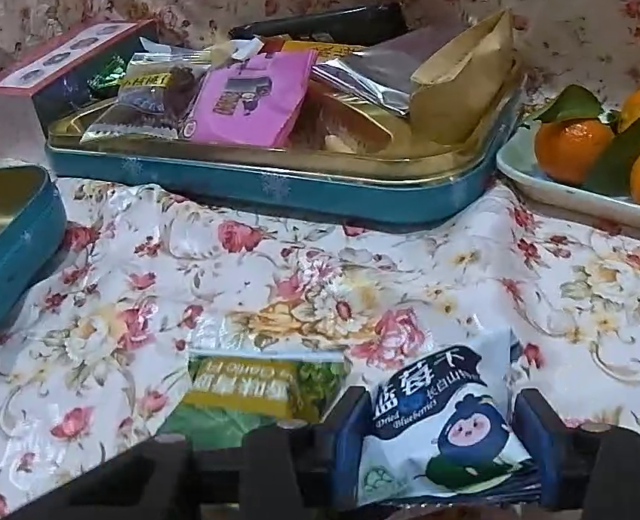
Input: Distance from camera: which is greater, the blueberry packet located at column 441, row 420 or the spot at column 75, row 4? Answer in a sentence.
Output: The spot at column 75, row 4 is further away.
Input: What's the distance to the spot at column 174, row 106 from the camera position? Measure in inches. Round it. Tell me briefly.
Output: Close to 12 in.
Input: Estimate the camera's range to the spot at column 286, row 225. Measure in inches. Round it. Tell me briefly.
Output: 10 in from the camera.
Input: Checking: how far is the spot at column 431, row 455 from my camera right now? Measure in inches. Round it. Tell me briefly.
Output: Estimated at 4 in.
